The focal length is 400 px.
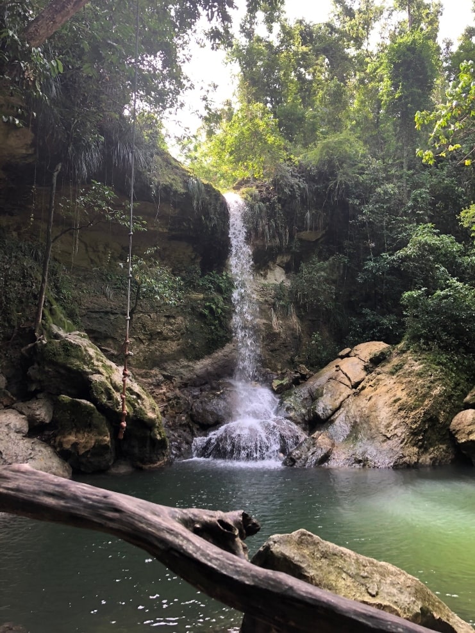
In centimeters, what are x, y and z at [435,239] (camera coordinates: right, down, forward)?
(619, -241, 1255)

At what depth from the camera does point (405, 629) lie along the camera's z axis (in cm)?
172

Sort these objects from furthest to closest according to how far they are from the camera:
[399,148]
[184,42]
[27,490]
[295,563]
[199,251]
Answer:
[399,148] > [199,251] > [184,42] > [295,563] > [27,490]

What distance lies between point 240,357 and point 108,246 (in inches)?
228

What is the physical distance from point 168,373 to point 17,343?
4.44 m

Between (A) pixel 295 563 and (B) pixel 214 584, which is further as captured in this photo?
(A) pixel 295 563

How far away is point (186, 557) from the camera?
203 cm

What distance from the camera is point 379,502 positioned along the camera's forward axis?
6363 millimetres

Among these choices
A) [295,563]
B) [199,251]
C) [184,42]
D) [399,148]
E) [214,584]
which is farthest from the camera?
[399,148]

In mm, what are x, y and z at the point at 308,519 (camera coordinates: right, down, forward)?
(985, 2810, 5566)

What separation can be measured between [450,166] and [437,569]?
49.4ft

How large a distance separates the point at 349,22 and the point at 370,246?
1659cm

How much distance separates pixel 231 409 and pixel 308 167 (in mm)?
10571

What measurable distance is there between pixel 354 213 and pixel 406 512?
1284 centimetres

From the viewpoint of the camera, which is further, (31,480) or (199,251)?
(199,251)

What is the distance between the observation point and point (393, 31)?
76.5 feet

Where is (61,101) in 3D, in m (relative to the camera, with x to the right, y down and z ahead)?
(-4.38, -5.36, 10.02)

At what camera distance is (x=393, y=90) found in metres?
17.4

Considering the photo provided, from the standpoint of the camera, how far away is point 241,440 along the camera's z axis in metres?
10.1

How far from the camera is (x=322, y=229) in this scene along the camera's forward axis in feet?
54.7

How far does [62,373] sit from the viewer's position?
336 inches

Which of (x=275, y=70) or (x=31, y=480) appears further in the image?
(x=275, y=70)

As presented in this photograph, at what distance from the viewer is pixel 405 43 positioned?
17062 mm
